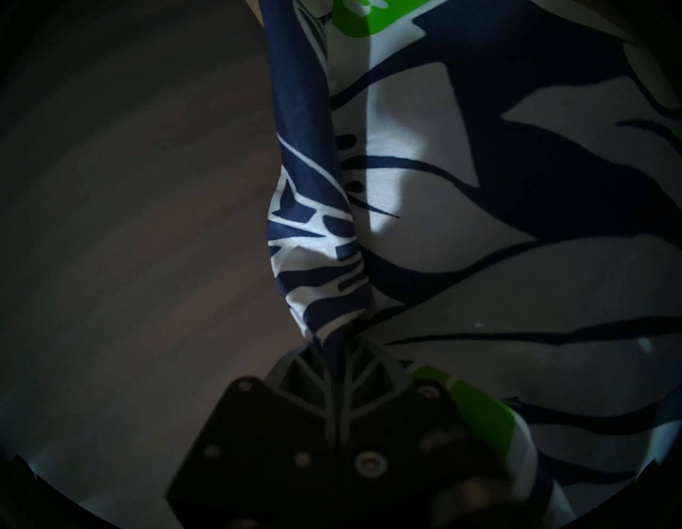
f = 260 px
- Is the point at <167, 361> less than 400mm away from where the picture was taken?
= No
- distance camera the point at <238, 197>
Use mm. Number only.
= 710
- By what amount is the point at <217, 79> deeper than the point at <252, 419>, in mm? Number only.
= 578
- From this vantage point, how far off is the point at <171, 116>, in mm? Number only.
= 600
